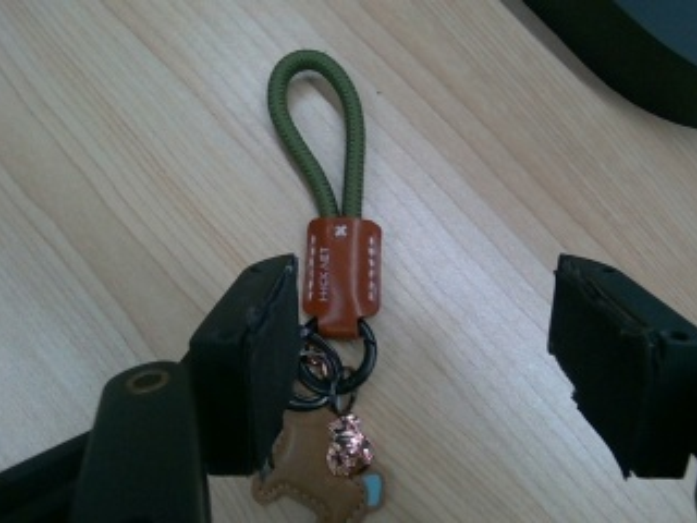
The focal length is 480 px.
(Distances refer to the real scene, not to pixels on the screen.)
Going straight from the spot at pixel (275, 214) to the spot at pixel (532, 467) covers 0.125 metres.
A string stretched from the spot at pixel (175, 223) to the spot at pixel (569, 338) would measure 0.135 metres.
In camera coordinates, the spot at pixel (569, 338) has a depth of 0.091 metres.
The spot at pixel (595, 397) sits 0.081 metres from the camera.
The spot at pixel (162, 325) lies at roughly 0.165 metres from the camera.
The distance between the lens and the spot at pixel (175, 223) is 0.171 metres.
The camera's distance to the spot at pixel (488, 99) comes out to 0.181 metres.
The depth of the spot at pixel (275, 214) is 0.172 metres.
